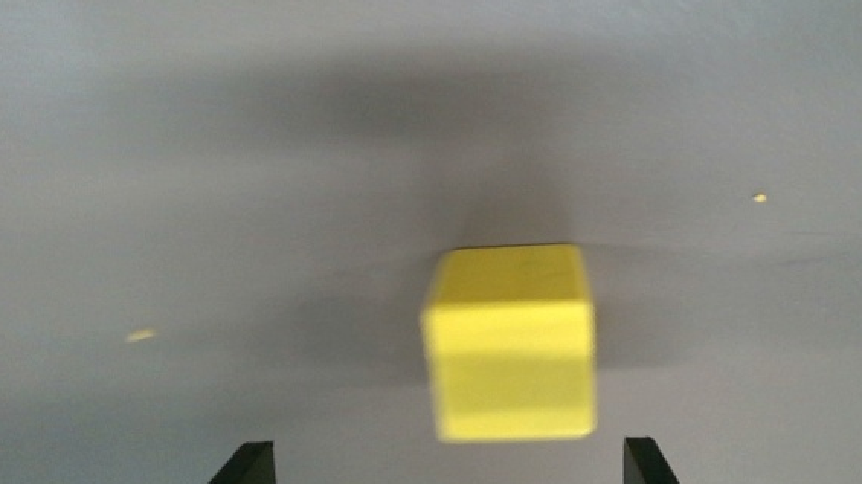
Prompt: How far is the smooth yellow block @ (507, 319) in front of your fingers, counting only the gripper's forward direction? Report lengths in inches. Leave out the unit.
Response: 0.9

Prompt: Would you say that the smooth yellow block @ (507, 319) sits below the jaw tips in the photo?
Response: no

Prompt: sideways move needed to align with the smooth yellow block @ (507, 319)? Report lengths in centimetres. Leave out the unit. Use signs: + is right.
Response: 1.7

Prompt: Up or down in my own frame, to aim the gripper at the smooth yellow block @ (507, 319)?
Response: up

